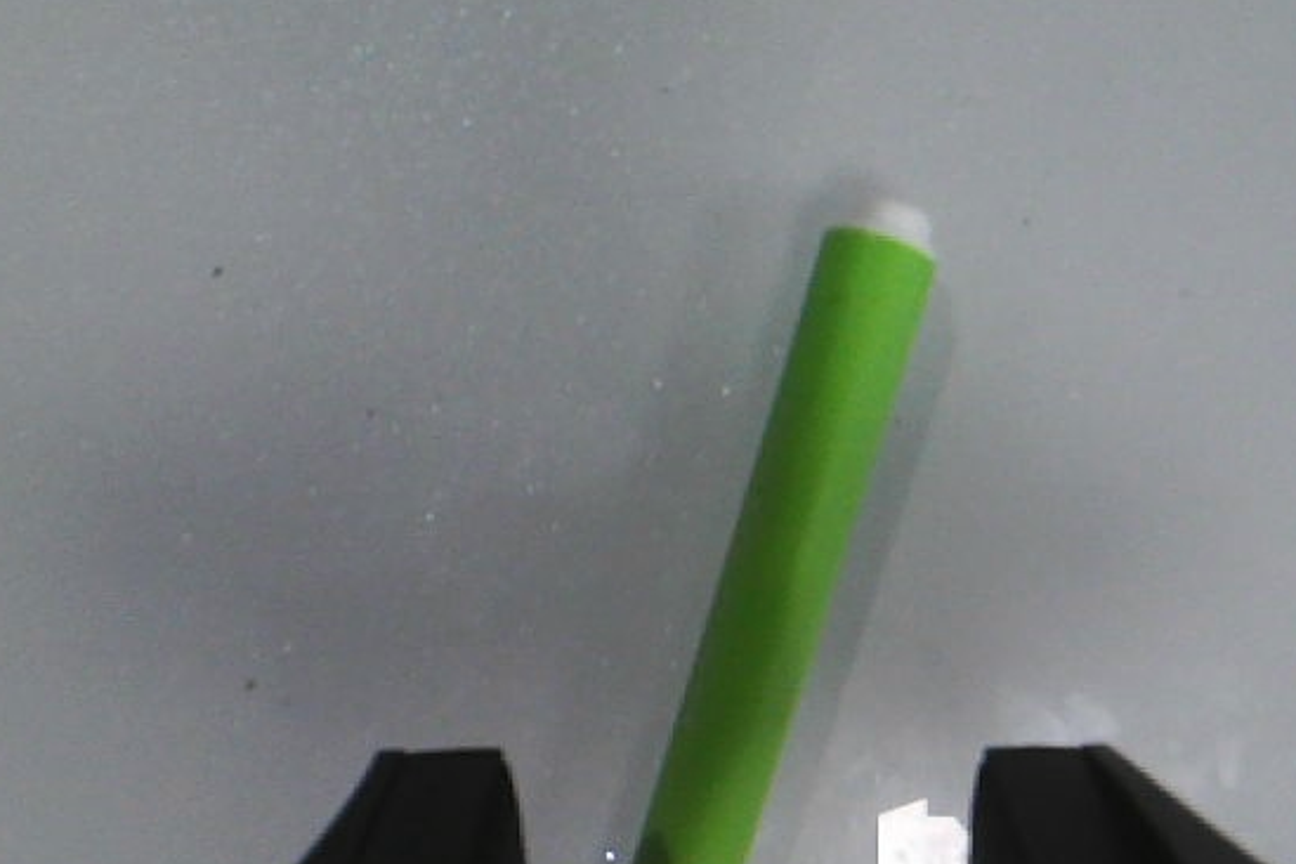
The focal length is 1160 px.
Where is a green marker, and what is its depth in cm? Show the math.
Position in the image: (874, 270)
Endpoints: (732, 542), (836, 574)
Size in pixels = sqrt((836 - 732)^2 + (574 - 542)^2) = 109 px
True size: about 1.6 cm
Distance from the camera = focal length * true size / size in pixels = 1160 * 1.6 / 109 = 17.0 cm
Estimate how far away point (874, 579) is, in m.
0.171
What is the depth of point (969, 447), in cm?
16.9
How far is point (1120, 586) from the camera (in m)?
0.169
